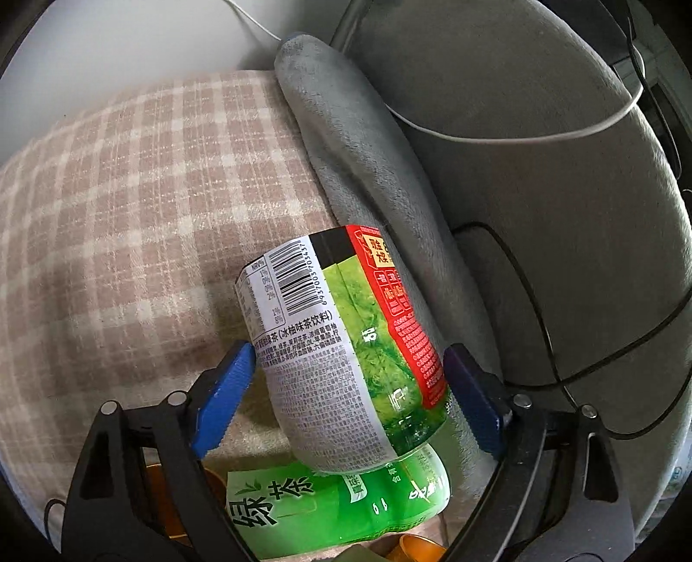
Q: Going by depth from the camera, is the point at [308, 204] the nearer one relative to the point at [398, 359]? (Y/N)
A: N
Q: Of the two, the point at [248, 242] and the point at [297, 156], which is closest to the camera?
A: point at [248, 242]
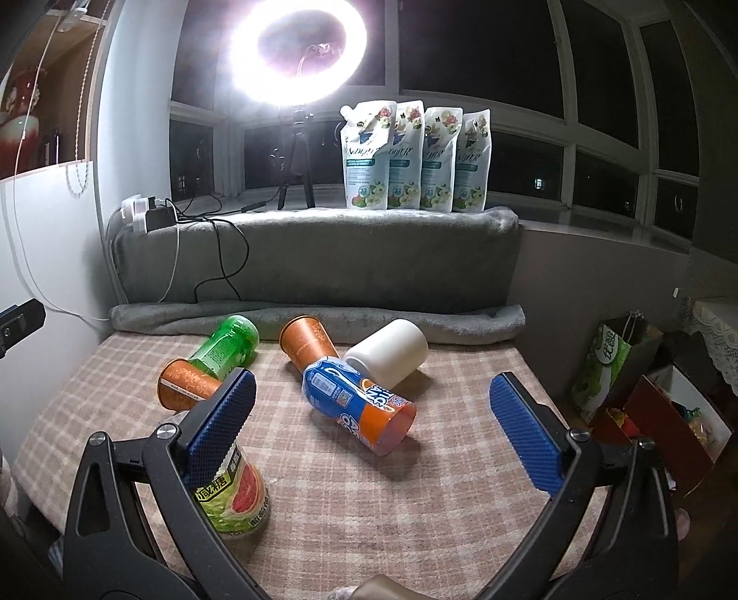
Q: Going by depth from the camera, is the point at [406, 261] the nearer one relative to the point at [264, 508]? (Y/N)
A: N
Q: Of the two, the point at [257, 507] and the point at [188, 220], which is closest to the camera?
A: point at [257, 507]
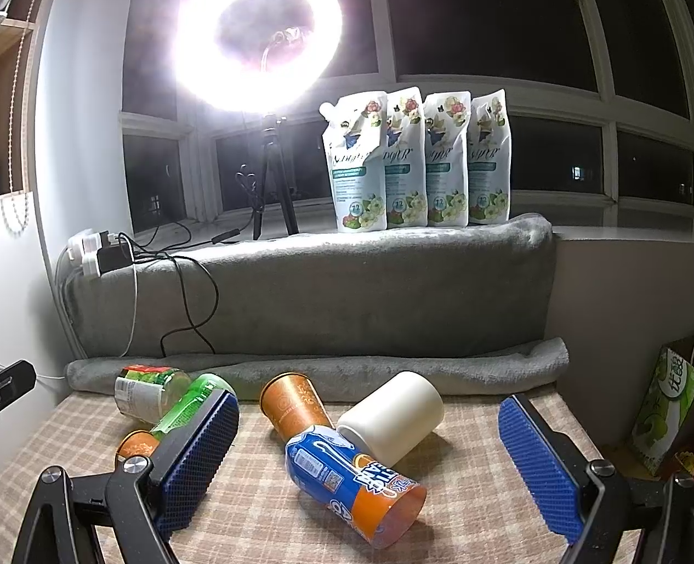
Q: Going by depth from the camera, is the point at [492, 259] the nearer one relative to the point at [565, 113]? (Y/N)
A: Y
Q: Of the two, the point at [296, 556] and the point at [529, 331], which is closest to the camera?
A: point at [296, 556]
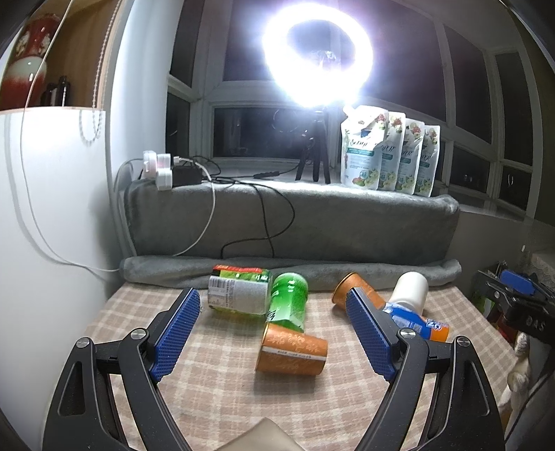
Q: Going by depth from the camera, is the point at [136, 161] the nearer one relative to the point at [96, 270]? (Y/N)
A: N
Q: Of the two, the point at [247, 263] and the point at [135, 339], which is closest to the camera?
A: point at [135, 339]
